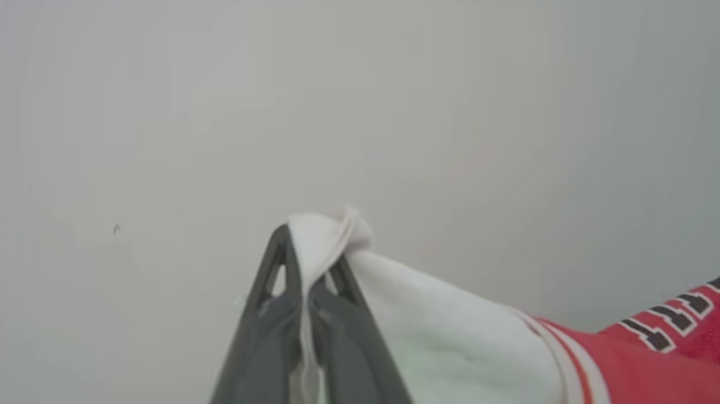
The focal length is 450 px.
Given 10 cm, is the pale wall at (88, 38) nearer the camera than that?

No.

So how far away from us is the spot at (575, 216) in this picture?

47.1 cm.

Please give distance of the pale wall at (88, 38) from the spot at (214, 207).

16.2 cm.

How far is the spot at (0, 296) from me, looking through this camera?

34.7 cm.

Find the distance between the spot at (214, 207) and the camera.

36.7 cm.

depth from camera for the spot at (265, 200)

37.6 cm.

